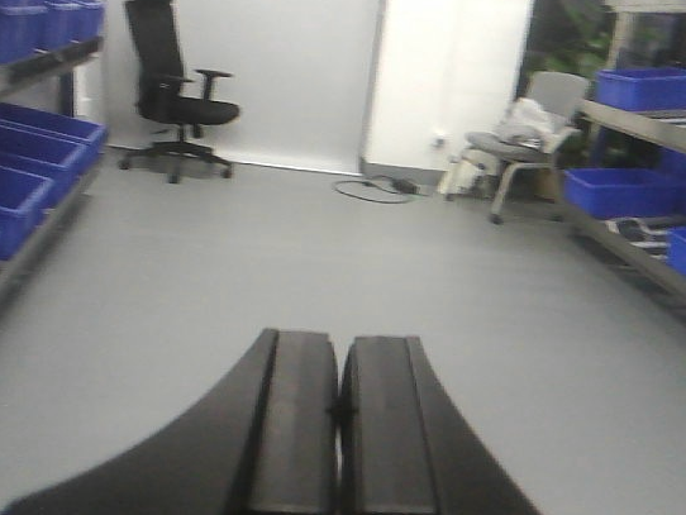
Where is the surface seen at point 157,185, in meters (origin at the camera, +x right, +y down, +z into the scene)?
(-1.051, -0.410, 3.507)

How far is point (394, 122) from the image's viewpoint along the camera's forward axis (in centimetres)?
408.7

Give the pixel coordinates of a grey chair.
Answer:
[556, 93]

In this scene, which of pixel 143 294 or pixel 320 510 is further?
pixel 143 294

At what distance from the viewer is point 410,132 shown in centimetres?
410.0

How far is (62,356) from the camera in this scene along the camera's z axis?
5.871 ft

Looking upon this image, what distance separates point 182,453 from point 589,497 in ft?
5.472

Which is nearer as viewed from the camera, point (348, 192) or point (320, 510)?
point (320, 510)

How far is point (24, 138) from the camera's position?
95.99 inches

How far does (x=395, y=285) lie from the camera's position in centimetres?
264.4

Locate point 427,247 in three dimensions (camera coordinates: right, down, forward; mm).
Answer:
(417, -51, 3111)

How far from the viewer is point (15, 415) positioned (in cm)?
152.7

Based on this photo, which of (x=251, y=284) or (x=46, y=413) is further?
(x=251, y=284)

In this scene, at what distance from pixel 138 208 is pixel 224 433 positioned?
3.198m

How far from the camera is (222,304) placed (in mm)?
2247

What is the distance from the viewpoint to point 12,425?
1.491 meters

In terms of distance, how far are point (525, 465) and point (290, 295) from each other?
43.36 inches
